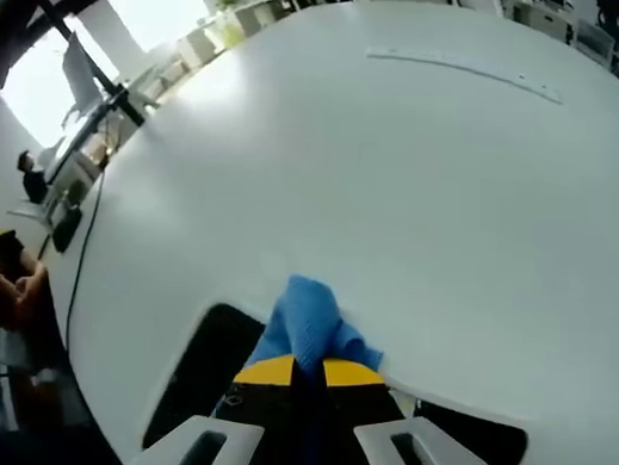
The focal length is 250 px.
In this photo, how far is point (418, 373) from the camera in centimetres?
11.1

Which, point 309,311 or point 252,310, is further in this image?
point 252,310

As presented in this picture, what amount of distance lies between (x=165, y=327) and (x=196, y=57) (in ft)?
15.340

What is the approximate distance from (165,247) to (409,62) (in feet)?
1.224

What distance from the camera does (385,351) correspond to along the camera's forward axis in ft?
0.400

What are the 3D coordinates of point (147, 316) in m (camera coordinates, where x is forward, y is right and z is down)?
(0.176, -0.140, 0.072)

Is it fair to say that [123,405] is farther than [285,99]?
No

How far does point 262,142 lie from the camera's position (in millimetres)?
244

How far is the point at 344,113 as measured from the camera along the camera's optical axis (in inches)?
9.21

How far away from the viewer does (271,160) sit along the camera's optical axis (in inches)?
8.85

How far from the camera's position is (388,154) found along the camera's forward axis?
191 mm

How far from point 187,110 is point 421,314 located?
18.04 inches

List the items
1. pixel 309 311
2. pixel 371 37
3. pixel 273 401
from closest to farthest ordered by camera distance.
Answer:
pixel 273 401 < pixel 309 311 < pixel 371 37

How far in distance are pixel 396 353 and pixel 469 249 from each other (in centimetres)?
7.8

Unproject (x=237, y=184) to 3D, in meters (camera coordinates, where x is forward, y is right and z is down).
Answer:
(0.221, -0.065, -0.045)

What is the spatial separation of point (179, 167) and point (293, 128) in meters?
0.150

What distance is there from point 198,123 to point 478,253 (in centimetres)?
37.5

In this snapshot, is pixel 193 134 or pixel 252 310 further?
pixel 193 134

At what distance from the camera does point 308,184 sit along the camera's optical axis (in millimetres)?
197

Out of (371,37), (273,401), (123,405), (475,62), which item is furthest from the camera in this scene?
(371,37)

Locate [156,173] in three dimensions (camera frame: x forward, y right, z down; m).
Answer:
(0.289, -0.204, -0.082)

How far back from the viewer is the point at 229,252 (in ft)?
0.605

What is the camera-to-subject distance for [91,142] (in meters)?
2.317
